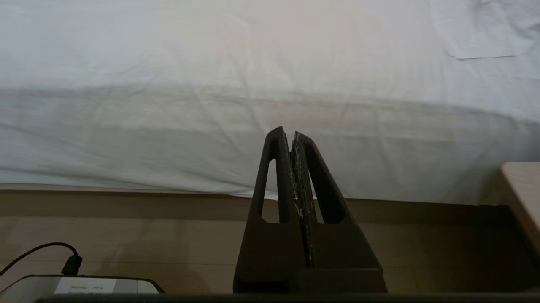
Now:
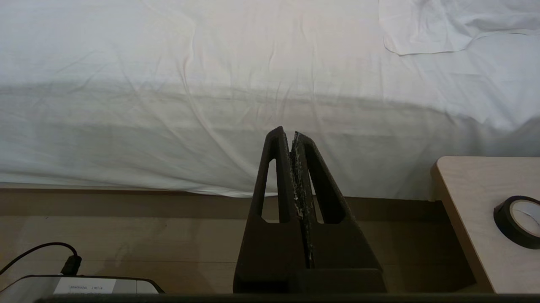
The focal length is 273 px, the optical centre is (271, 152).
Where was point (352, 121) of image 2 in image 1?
[413, 126]
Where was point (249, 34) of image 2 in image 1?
[306, 38]
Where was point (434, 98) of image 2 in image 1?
[498, 103]
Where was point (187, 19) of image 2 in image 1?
[240, 23]
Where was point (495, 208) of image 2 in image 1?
out of view
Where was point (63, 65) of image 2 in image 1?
[123, 68]
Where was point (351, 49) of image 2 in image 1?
[411, 53]
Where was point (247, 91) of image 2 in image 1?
[309, 96]
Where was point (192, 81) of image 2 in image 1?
[253, 84]
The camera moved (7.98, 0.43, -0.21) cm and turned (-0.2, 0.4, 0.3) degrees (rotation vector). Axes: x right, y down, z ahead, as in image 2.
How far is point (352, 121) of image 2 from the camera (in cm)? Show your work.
Same point in image 1: (413, 126)
Lens distortion: small
With the camera's turn undone = (413, 126) rotated by (0.2, -0.4, -0.3) degrees = (410, 124)
Parallax in x = 410 − 352 = 58 px
Pixels from centre = 410 − 271 = 139 px
Depth = (focal length × move right − pixels from centre × move ahead) / parallax = (273 × 7.98 − 139 × (-0.21)) / 58 = (2178.54 − (-29.19)) / 58 = 2207.73 / 58 = 38.1 cm
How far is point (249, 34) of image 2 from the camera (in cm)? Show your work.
Same point in image 1: (306, 38)
Lens distortion: small
With the camera's turn undone = (306, 38) rotated by (0.2, -0.4, -0.3) degrees = (304, 37)
Parallax in x = 304 − 249 = 55 px
Pixels from centre = 304 − 271 = 33 px
Depth = (focal length × move right − pixels from centre × move ahead) / parallax = (273 × 7.98 − 33 × (-0.21)) / 55 = (2178.54 − (-6.93)) / 55 = 2185.47 / 55 = 39.7 cm
